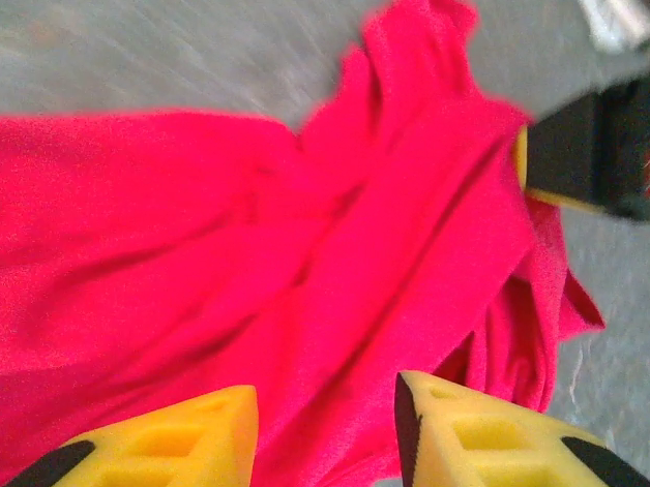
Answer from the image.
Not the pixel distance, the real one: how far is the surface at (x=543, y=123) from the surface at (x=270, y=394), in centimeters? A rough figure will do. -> about 19 cm
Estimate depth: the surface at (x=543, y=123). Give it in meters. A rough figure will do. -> about 0.21 m
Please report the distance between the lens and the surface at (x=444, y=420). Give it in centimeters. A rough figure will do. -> about 7 cm
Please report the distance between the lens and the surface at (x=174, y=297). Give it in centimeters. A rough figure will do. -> about 19 cm
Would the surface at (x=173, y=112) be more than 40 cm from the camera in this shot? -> no
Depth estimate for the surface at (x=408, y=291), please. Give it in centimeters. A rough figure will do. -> about 21 cm
